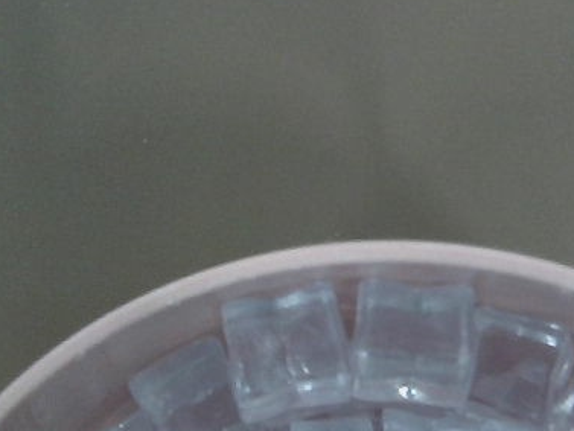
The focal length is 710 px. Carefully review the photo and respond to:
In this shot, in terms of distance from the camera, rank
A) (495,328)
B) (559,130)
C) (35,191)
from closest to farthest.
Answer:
1. (495,328)
2. (559,130)
3. (35,191)

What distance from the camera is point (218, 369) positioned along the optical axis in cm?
16.0

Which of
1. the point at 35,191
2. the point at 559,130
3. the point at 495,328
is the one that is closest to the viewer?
the point at 495,328

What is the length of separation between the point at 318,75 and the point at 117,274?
0.088 meters

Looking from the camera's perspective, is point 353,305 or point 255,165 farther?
point 255,165

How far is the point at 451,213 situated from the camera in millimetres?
212

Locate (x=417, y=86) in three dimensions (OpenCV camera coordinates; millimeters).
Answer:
(40, -39, 214)

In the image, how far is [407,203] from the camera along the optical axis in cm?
21.4

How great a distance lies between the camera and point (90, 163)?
8.96 inches

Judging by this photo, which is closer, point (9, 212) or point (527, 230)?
point (527, 230)

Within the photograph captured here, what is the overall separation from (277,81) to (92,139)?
0.201ft

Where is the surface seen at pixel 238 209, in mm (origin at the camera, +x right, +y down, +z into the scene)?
(-15, -2, 221)

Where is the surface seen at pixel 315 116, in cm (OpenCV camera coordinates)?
(0.9, -3.0, 21.8)

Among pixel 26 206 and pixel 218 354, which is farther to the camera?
pixel 26 206

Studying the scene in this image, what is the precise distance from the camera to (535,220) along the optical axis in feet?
0.684

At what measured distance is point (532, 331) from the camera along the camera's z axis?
15.7 cm

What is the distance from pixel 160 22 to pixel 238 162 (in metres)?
0.050

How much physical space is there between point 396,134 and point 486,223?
3.8 centimetres

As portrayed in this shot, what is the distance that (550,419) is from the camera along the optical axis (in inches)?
6.10

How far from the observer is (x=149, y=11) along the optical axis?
0.226 m

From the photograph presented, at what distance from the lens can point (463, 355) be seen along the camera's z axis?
0.513 feet

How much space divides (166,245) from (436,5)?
4.34 inches

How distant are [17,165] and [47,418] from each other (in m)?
0.080
